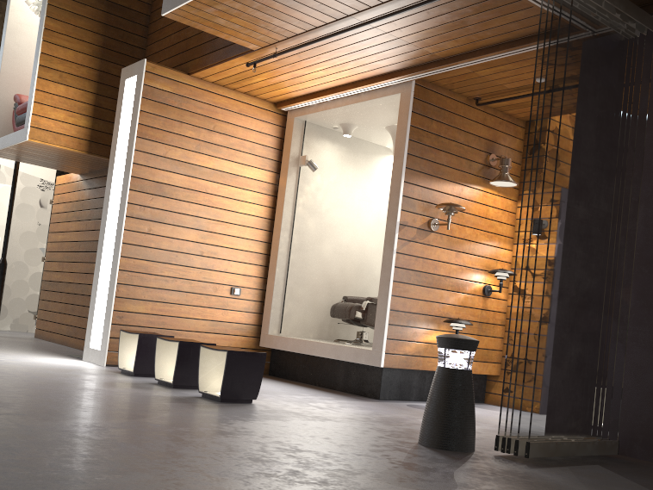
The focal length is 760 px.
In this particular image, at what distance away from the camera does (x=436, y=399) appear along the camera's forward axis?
181 inches

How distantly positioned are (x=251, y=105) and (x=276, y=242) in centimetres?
154

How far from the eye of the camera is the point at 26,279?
37.3 ft

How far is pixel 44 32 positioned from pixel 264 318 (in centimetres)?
387

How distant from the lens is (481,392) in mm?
8066

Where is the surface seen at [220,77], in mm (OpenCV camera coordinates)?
(-1093, -1730, 8016)

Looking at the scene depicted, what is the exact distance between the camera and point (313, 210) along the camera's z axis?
882 cm

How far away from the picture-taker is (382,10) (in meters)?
5.84

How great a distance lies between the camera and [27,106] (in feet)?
28.9

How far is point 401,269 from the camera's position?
7.10 meters

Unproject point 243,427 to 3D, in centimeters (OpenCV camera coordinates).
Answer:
(-49, 109, 450)

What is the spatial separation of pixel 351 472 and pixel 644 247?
2.93 metres

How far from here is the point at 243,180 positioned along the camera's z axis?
27.7 ft

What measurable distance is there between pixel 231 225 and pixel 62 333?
3.05m

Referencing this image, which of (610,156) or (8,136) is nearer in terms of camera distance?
(610,156)

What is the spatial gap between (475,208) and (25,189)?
6.84 metres

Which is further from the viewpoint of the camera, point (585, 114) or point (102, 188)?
point (102, 188)

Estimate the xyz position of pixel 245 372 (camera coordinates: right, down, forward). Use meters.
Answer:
(-0.61, 0.95, 5.67)

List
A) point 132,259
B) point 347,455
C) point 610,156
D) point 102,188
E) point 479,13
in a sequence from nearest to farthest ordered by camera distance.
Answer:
1. point 347,455
2. point 610,156
3. point 479,13
4. point 132,259
5. point 102,188

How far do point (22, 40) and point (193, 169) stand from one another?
3290 millimetres

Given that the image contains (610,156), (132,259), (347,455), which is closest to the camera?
(347,455)

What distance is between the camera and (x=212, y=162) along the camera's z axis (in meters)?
8.21
